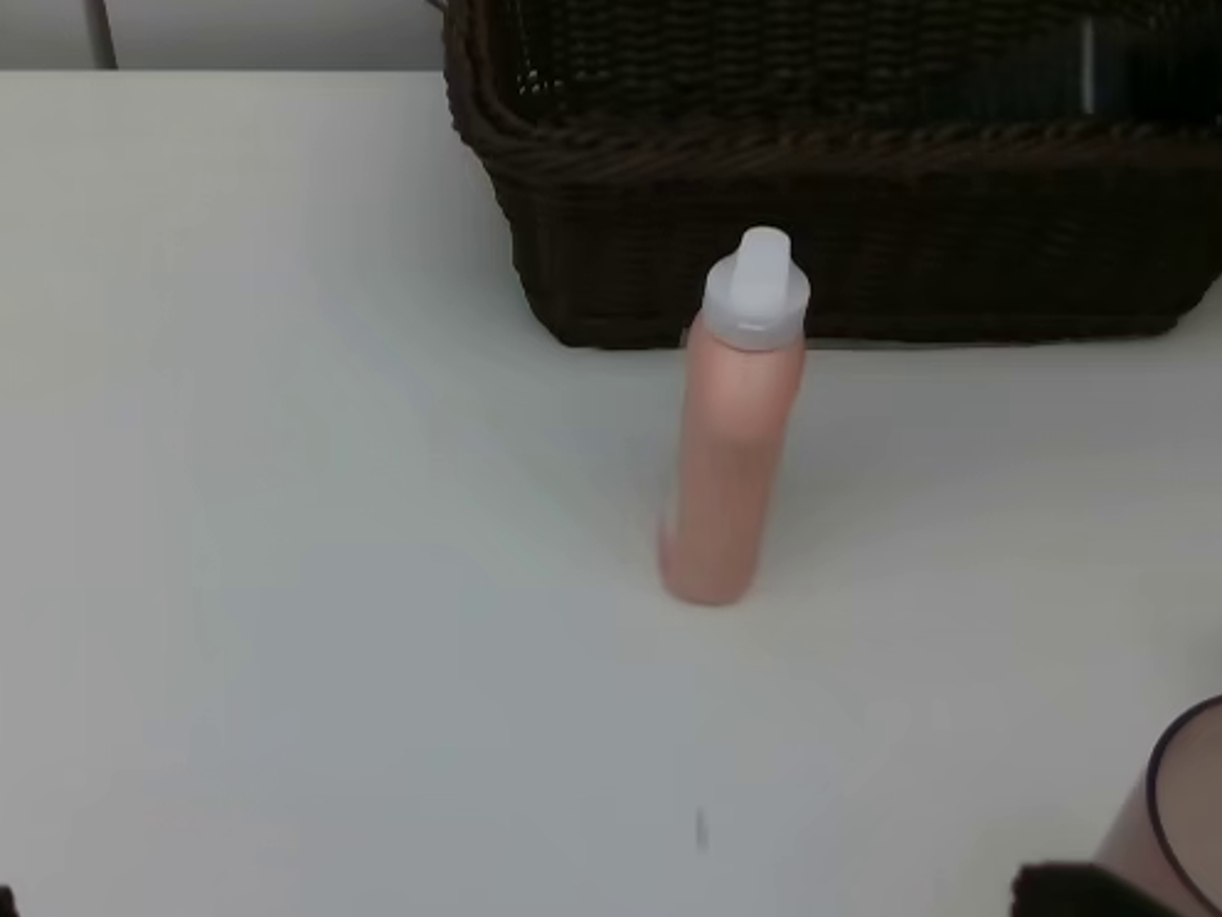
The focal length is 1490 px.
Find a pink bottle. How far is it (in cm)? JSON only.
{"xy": [737, 422], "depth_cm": 40.7}
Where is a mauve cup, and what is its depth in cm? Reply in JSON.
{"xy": [1201, 792], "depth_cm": 32.5}
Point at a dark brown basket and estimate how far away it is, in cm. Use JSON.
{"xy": [878, 240], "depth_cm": 49.5}
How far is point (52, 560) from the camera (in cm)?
47.8
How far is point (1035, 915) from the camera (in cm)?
11.5
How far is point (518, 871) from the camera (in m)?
0.41
